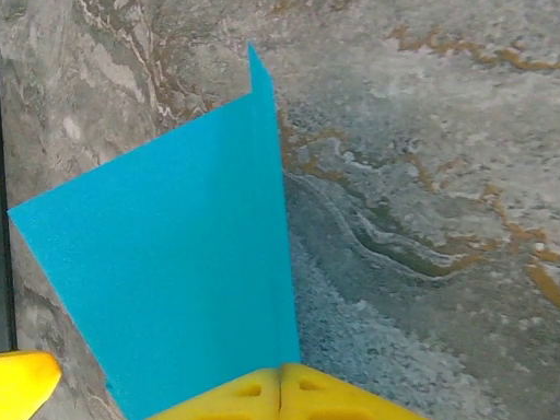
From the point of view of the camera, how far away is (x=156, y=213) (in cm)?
12.5

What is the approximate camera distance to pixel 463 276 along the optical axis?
0.325 feet

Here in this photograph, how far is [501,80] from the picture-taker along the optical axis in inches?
3.63

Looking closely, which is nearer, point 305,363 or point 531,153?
point 531,153

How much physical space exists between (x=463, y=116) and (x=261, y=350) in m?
0.080

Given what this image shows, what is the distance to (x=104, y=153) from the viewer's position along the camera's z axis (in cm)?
24.4

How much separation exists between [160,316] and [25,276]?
32.5 cm

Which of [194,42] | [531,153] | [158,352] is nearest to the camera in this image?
[531,153]

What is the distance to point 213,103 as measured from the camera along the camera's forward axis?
0.547 feet

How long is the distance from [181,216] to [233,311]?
1.23 inches

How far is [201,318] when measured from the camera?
0.125m

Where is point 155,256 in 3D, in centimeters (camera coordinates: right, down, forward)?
(-3.7, 1.4, 12.7)

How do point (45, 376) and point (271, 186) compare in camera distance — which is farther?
point (45, 376)

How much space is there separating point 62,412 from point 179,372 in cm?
26.3

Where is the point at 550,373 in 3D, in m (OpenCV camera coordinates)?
(0.056, 0.034, 0.087)

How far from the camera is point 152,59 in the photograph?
0.655 ft

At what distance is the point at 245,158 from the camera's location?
11.4cm
